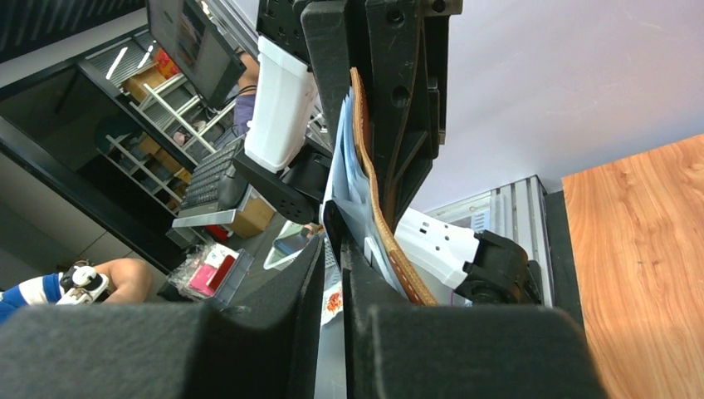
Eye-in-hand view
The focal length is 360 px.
(1) how far away is the point at (158, 243) from the camera in this shot
Solution: around 3991 mm
(2) how far away is the point at (396, 73) from the camera in this shot
Solution: around 159 mm
(3) how far away is the point at (51, 262) from the camera in this shot
Solution: around 3596 mm
(4) how far away is the point at (608, 348) from the camera in this shot
Solution: around 401 mm
(5) how far away is the point at (527, 27) from the camera in this shot
Solution: around 524 mm
(6) how far away is the point at (65, 66) from the camera in this shot
Solution: around 3594 mm
(7) How far from the camera would you say the point at (314, 279) is?
Solution: around 102 mm
